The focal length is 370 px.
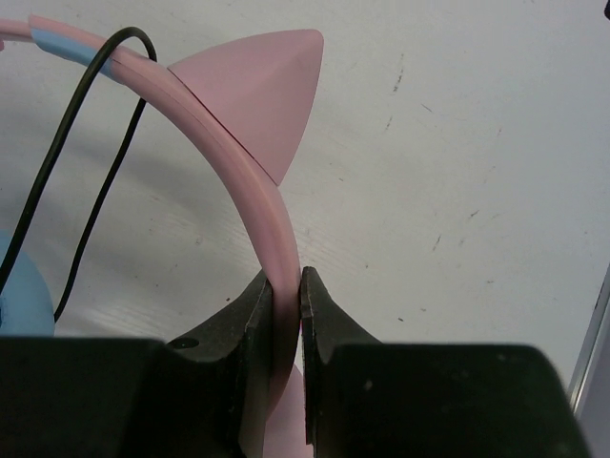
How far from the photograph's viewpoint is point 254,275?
0.26 metres

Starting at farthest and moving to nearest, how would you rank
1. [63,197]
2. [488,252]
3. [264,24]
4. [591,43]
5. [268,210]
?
[591,43]
[488,252]
[264,24]
[63,197]
[268,210]

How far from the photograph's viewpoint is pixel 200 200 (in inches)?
9.97

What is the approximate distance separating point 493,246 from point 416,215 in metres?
0.08

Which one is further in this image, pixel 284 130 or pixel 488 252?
pixel 488 252

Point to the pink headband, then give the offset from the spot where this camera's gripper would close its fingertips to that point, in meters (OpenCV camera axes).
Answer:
(243,172), offset (-0.011, -0.034, -0.043)

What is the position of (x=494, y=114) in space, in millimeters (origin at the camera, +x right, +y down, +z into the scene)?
(166, -106, 326)

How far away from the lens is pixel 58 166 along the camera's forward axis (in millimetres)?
229

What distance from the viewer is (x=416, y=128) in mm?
303

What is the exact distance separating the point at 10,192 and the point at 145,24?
136 mm

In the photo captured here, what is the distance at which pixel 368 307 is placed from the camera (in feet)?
0.94

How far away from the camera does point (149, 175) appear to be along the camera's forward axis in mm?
244

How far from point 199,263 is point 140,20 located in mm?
166

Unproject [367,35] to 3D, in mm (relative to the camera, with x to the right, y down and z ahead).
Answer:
(49, -156, 292)

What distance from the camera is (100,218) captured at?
23.5cm

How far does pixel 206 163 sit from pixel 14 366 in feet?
0.77

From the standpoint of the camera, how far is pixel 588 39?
360mm
